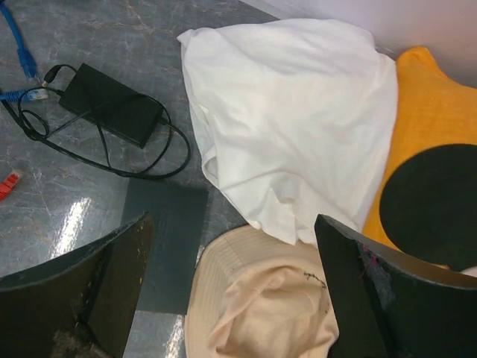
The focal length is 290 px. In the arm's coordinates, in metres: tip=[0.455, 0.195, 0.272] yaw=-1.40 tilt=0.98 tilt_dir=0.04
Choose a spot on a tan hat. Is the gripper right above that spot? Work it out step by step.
Tan hat: pixel (261, 302)
Spot straight below the gripper: (198, 213)
Gap right in the picture ~ 0.076 m
Gap up in the picture ~ -0.110 m
Picture right, in the arm's axes = (cos(yaw), sin(yaw)) = (cos(-1.40), sin(-1.40)) = (0.170, -0.985)
Picture up, in the arm's axes = (-sin(yaw), cos(yaw)) = (0.985, 0.170)
Move = gap right * picture right + gap up * picture up = 0.076 * (0.170, -0.985) + (-0.110) * (0.985, 0.170) = (-0.095, -0.094) m
Goal = tip + move = (0.455, 0.195) + (-0.095, -0.094) = (0.360, 0.101) m
Length of the move = sqrt((-0.095)**2 + (-0.094)**2) = 0.134 m
Lined up (within 0.02 m)? 0.134 >= 0.02, so no
